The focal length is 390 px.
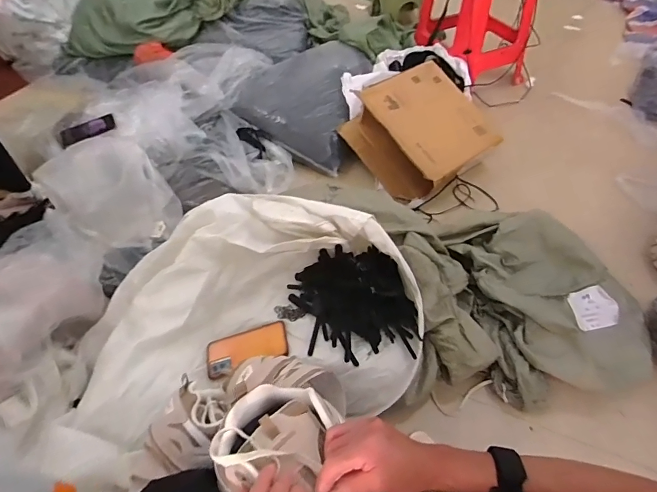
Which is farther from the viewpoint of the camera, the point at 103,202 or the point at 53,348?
the point at 103,202

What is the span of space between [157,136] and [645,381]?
1.462 m

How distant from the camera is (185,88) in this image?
1.439m

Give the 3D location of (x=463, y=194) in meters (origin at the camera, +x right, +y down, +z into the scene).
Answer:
(0.442, -0.168, 1.250)

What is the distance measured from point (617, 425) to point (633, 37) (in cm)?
213.5

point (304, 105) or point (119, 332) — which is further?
point (304, 105)

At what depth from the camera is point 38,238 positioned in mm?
965

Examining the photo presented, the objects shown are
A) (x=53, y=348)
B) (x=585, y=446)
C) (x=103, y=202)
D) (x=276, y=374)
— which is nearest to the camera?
(x=276, y=374)

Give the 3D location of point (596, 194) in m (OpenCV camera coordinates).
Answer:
(0.922, -0.177, 1.283)

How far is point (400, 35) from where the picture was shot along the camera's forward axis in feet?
5.875

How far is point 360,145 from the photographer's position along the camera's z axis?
1307 mm

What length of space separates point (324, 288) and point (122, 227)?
62.8 centimetres

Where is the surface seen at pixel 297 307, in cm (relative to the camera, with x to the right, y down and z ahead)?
(-6.4, 13.2, 84.2)

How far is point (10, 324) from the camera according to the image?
0.818m

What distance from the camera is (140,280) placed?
3.016 ft

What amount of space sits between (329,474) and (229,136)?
1149mm

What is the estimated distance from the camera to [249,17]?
69.71 inches

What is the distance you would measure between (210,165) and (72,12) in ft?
4.282

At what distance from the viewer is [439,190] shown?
1.167m

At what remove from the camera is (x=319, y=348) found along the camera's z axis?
2.547ft

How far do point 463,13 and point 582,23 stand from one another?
3.833 feet

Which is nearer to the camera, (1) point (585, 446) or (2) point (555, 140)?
(1) point (585, 446)

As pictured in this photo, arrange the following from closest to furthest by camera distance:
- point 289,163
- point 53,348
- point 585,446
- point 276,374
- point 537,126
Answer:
1. point 276,374
2. point 585,446
3. point 53,348
4. point 289,163
5. point 537,126
